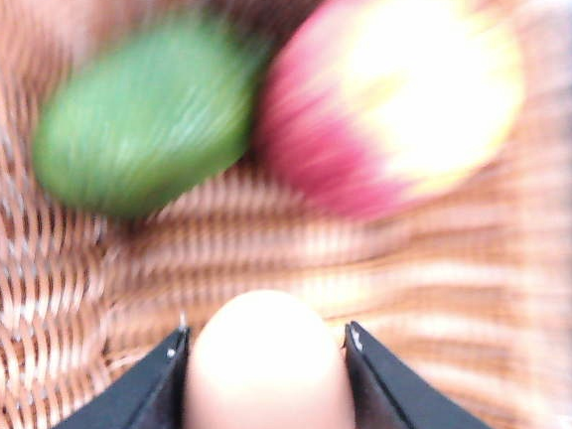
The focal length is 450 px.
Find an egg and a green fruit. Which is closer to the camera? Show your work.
Egg: pixel (268, 404), depth ~ 9.5 cm
Green fruit: pixel (153, 119), depth ~ 13.5 cm
Comparison: 9.5 < 13.5
Answer: egg
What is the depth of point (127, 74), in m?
0.13
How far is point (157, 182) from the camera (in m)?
0.15
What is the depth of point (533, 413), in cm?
15.0
